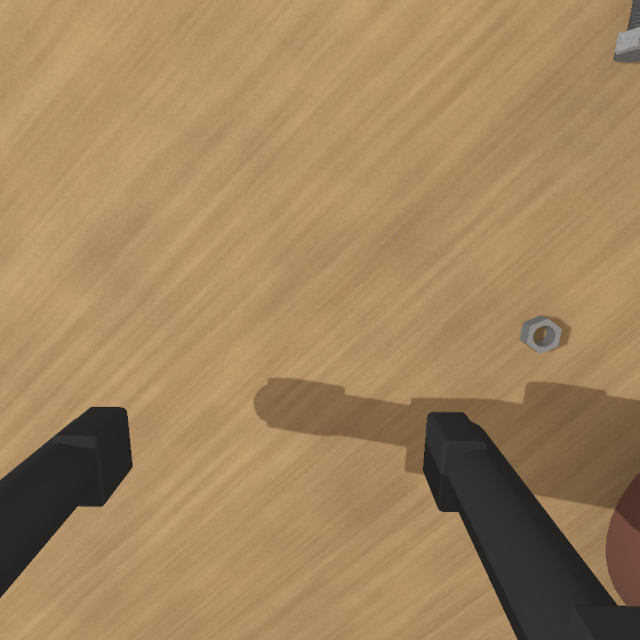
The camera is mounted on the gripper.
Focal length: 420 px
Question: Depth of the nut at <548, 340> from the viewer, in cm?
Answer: 13.1

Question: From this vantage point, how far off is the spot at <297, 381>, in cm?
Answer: 13.8

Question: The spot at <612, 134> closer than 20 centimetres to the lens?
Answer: Yep

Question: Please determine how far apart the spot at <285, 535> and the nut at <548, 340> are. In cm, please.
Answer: 11.0

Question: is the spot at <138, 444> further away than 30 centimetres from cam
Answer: Nope

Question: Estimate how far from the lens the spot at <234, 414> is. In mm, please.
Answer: 140

